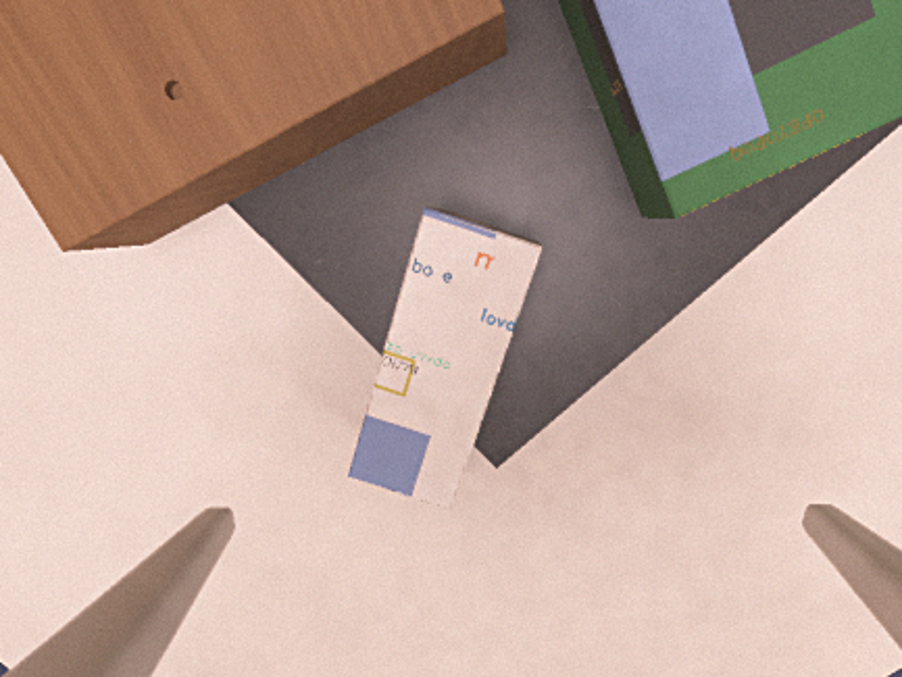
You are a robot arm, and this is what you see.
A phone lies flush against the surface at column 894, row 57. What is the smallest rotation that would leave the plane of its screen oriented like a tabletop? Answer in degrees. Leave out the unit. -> 0
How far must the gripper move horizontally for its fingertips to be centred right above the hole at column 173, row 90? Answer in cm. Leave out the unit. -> 13
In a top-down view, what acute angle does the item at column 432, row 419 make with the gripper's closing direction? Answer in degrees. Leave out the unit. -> 72
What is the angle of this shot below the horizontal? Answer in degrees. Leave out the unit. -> 76
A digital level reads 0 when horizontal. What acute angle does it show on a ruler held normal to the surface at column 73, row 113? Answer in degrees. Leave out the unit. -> 90
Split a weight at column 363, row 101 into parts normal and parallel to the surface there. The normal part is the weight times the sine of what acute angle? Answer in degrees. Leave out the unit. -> 1
